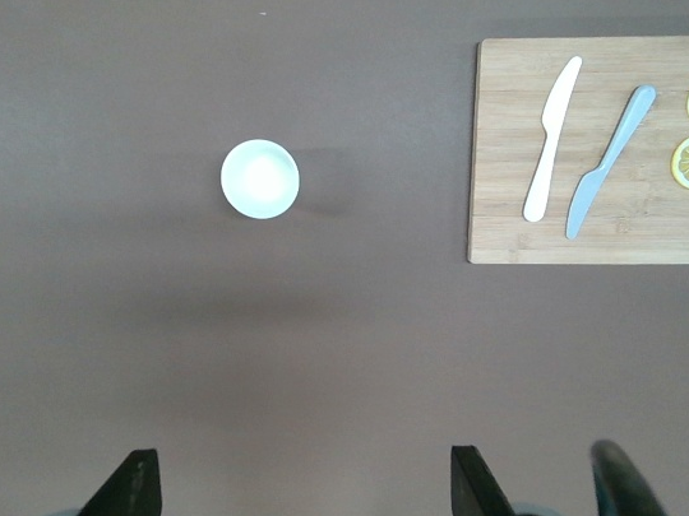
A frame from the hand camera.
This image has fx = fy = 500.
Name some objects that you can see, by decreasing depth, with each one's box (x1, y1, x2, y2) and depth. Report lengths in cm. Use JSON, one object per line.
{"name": "white plastic knife", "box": [523, 56, 582, 222], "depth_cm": 51.2}
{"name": "light blue plastic knife", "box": [567, 85, 656, 240], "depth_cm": 50.4}
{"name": "white cup", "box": [221, 139, 300, 219], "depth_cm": 47.9}

